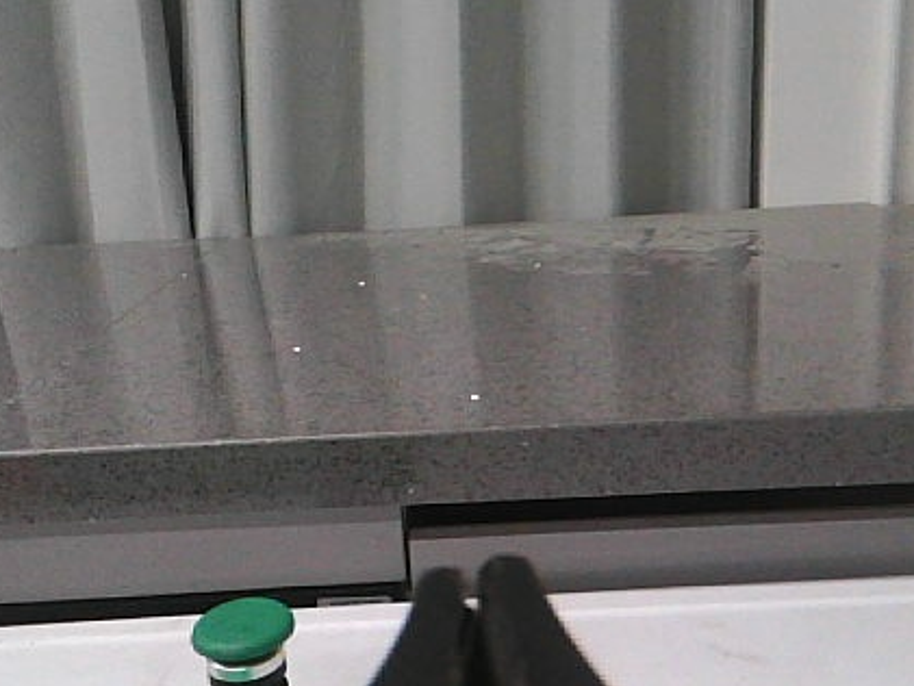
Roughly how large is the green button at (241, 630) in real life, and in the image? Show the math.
True size ≈ 3.7 cm
Edge pixels: (194, 630), (292, 630)
Apparent size = 292 - 194 = 98 px
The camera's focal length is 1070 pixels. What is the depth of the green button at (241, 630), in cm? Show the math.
Distance from the camera = focal length × true size / apparent size = 1070 × 3.7 / 98 = 40.4 cm
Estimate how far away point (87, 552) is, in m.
0.561
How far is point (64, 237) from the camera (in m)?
1.158
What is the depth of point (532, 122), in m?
1.133
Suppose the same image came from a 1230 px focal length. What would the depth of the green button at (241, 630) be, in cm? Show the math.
Distance from the camera = focal length × true size / apparent size = 1230 × 3.7 / 98 = 46.4 cm
